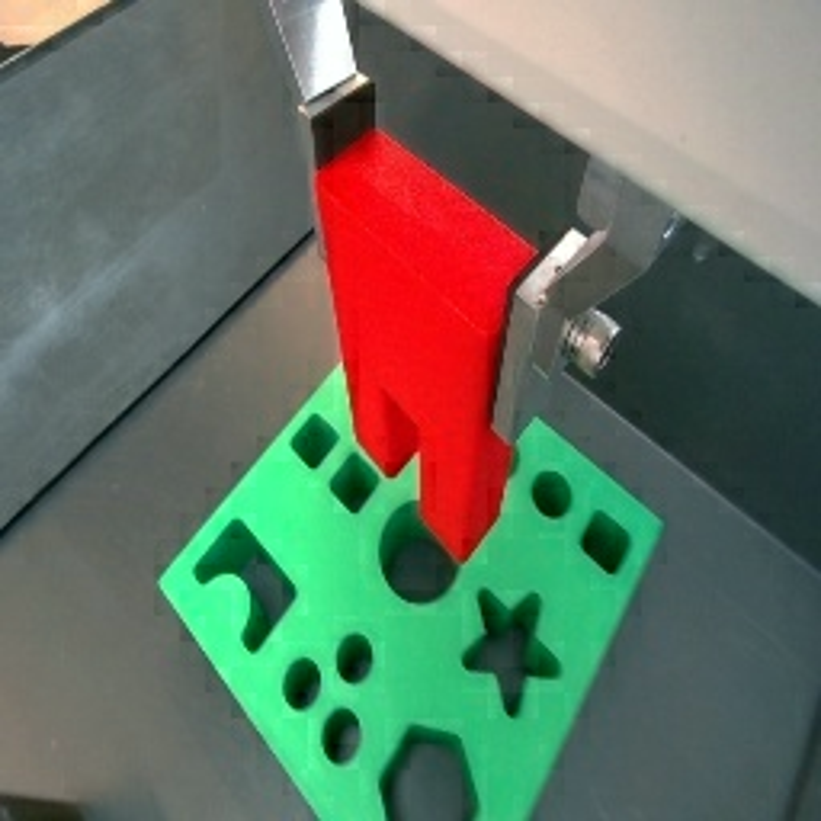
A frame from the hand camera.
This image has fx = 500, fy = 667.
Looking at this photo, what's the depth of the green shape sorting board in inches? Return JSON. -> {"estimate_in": 12.1}
